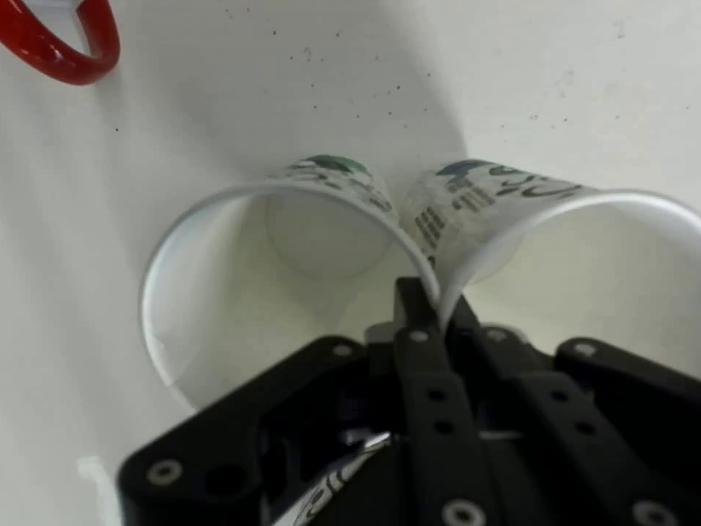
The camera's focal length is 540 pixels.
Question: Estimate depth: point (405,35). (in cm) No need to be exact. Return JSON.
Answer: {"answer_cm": 26}

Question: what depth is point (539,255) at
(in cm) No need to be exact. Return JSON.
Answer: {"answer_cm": 24}

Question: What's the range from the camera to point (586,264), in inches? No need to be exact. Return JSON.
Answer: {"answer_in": 8}

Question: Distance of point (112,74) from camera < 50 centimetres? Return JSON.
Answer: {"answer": true}

